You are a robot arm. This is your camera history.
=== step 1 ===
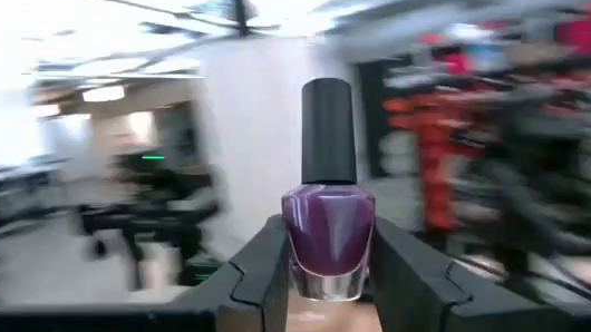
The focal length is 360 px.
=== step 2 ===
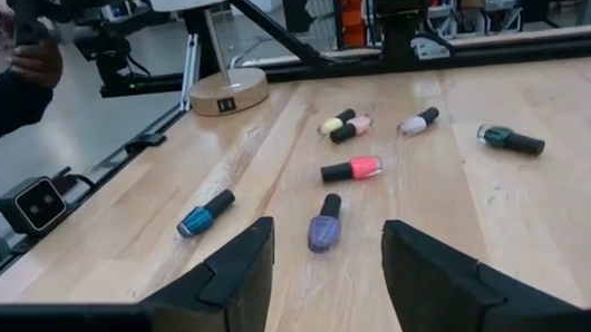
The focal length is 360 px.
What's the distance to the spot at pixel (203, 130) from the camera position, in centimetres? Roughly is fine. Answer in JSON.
{"result_cm": 55}
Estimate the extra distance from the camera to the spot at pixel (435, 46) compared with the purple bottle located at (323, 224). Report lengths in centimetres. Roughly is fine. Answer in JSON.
{"result_cm": 34}
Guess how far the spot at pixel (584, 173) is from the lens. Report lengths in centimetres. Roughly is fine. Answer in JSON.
{"result_cm": 32}
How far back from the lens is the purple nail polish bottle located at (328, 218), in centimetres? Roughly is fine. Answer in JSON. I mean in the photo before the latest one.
{"result_cm": 9}
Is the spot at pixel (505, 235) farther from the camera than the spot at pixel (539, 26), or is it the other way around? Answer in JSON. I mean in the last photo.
{"result": "spot at pixel (539, 26)"}
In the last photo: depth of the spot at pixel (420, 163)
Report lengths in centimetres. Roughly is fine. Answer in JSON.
{"result_cm": 38}
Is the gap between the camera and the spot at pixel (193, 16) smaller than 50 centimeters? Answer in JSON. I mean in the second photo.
{"result": false}
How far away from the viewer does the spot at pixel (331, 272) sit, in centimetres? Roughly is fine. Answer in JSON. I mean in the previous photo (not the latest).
{"result_cm": 10}
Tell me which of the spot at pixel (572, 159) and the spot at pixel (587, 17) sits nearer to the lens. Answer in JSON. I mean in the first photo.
{"result": "spot at pixel (572, 159)"}
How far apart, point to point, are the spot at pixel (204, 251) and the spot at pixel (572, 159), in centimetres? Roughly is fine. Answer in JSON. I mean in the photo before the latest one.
{"result_cm": 66}
